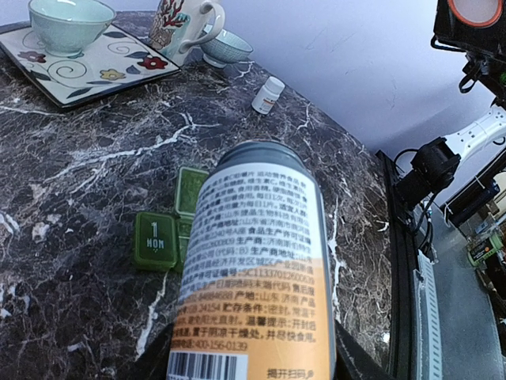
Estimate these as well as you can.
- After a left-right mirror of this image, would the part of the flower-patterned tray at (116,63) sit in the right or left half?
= right
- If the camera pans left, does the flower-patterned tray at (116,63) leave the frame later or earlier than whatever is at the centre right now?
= later
